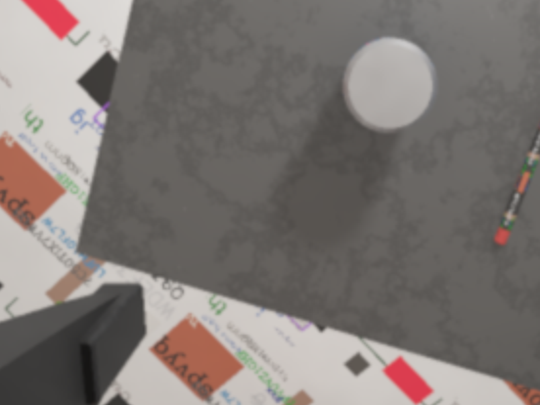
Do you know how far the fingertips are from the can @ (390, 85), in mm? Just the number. 295
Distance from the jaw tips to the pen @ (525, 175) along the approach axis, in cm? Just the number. 40.2
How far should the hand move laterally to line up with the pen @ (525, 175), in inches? right by 5.9
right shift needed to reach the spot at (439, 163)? Yes
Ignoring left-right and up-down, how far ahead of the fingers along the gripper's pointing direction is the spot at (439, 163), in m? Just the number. 0.414
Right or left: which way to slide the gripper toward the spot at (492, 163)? right
